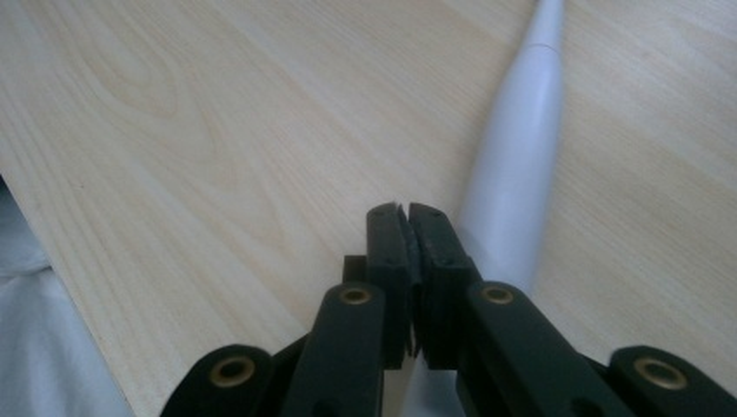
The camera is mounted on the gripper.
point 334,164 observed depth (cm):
14.1
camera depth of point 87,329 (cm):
11.9
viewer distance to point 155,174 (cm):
14.1
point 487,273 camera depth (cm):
9.2
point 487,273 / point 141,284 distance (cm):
10.9
